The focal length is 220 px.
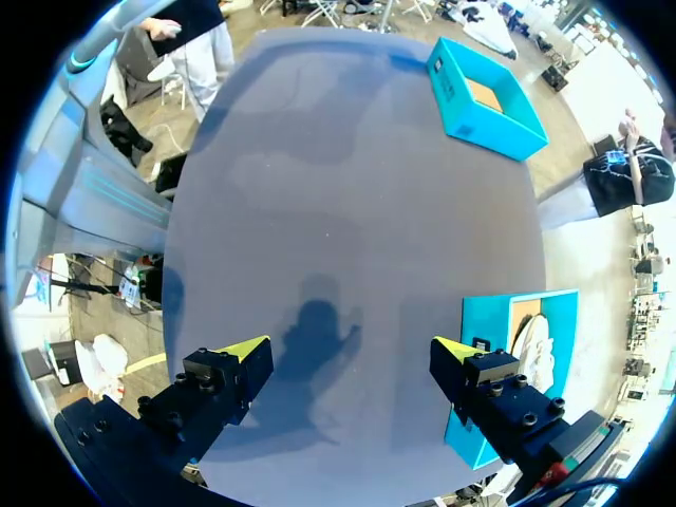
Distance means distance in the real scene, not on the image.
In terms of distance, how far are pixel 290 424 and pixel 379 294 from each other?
32.6 centimetres

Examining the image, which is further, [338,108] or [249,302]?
[338,108]

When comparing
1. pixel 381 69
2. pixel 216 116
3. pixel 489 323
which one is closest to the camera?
pixel 489 323

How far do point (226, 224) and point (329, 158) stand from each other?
0.806 ft

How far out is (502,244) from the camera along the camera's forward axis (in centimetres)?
45.5

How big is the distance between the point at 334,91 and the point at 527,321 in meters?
0.782

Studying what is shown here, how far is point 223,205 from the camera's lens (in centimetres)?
38.6

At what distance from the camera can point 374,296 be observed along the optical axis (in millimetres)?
402

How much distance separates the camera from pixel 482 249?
444 mm

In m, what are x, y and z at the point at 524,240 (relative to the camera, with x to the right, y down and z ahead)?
(0.463, -0.052, 0.469)

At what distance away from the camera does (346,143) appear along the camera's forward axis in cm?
43.5

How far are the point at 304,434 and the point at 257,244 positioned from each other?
1.309 ft

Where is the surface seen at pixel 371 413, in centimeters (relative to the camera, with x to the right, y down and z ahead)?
(3.7, 31.0, 37.0)

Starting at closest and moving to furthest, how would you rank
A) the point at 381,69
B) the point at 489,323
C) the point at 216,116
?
the point at 489,323 < the point at 216,116 < the point at 381,69

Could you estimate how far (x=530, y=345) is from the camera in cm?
37.1

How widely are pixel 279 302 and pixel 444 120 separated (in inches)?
23.31

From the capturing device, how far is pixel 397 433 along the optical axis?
0.369 metres

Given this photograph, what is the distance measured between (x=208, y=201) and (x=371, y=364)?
0.464m

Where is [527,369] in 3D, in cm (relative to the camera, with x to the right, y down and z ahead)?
(41.3, 25.9, 35.6)

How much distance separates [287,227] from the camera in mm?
398

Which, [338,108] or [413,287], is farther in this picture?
[338,108]

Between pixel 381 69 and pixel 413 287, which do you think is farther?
pixel 381 69

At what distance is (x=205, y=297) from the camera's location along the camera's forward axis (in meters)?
0.359
